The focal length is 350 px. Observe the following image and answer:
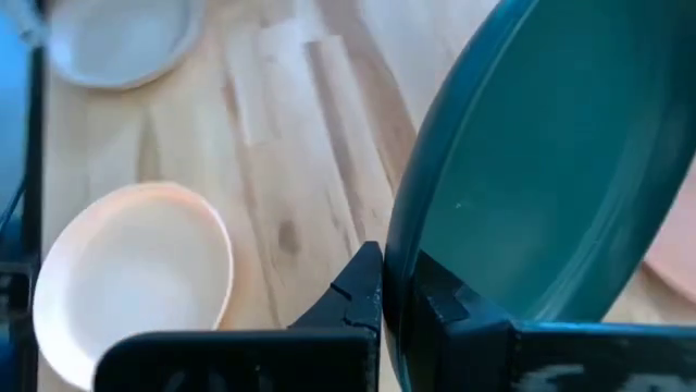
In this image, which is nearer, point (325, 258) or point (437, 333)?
point (437, 333)

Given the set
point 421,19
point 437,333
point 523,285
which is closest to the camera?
point 437,333

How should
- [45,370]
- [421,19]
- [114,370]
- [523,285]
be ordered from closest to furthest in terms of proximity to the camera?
[114,370] < [523,285] < [45,370] < [421,19]

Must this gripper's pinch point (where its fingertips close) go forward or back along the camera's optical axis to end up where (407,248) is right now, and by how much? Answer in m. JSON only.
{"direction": "back", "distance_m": 0.029}

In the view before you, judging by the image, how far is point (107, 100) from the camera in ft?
1.358

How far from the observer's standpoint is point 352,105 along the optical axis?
38.4cm

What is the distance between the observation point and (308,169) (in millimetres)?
364

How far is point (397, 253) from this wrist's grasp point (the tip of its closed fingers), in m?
0.026

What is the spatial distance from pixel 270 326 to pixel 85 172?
0.271 metres

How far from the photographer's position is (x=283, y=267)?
33.4cm

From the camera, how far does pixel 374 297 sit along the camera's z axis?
69 mm

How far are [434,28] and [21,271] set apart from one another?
0.496 m

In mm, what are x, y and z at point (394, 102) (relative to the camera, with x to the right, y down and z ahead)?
(44, -102, 381)

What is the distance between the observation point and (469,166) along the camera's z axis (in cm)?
11.4

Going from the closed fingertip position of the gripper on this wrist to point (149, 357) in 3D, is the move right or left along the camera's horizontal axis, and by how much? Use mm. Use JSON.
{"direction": "left", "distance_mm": 31}

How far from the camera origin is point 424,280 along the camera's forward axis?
7.7 centimetres

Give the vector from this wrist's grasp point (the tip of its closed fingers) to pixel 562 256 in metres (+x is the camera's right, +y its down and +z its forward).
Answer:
(0.091, 0.010, 0.062)

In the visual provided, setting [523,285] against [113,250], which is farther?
[113,250]

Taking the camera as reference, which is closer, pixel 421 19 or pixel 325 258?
pixel 325 258

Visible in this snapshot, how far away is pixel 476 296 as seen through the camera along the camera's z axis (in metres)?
0.070

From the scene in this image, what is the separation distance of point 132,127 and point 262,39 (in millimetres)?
183

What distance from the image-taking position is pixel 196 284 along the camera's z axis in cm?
33.2

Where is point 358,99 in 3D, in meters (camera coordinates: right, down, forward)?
(0.005, -0.107, 0.386)

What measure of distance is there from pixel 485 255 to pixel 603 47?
9.0 centimetres

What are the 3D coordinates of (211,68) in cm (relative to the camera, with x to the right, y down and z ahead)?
(-16.9, -15.3, 41.7)

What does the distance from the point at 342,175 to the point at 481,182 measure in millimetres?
245

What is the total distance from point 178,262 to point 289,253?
4.30 inches
